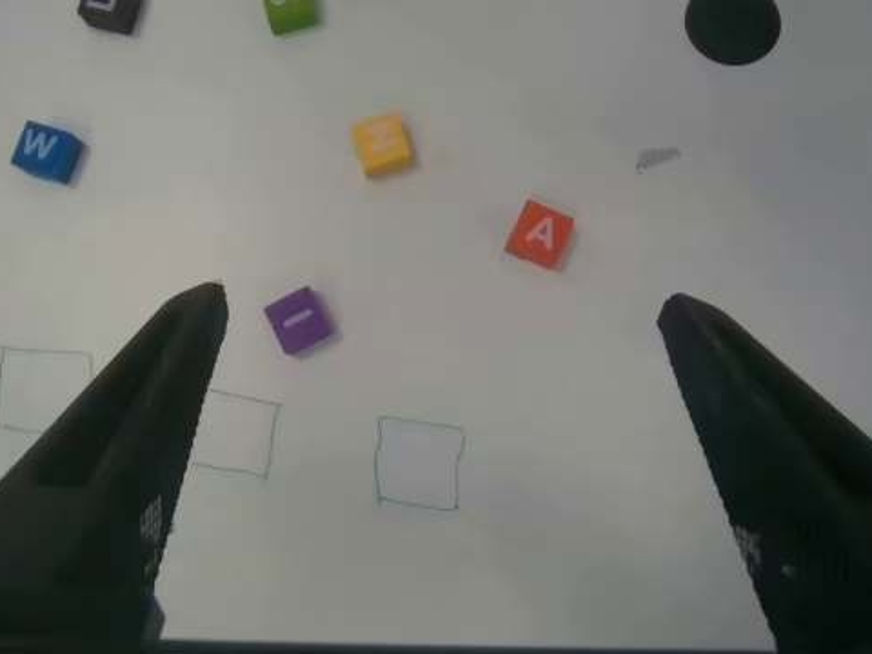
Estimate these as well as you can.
Would lifting the purple block seen at x=302, y=327 straight up in the picture leave it on the left side of the image?
1. yes 2. no
=> 1
To drag the purple block seen at x=302, y=327 toward the middle of the image, which side of it do you hold, left or right?
1. right 2. left
=> 1
